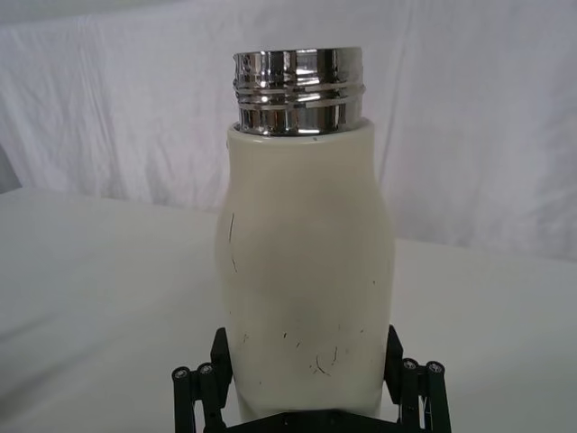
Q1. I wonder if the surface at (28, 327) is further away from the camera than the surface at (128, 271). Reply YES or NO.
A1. NO

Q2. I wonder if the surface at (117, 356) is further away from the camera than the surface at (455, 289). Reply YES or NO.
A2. NO

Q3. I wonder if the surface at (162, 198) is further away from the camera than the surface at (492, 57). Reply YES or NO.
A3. YES

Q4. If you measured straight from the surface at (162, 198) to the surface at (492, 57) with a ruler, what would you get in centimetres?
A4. Approx. 55.8 centimeters

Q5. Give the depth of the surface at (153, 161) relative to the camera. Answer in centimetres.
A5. Approx. 63.8 centimeters

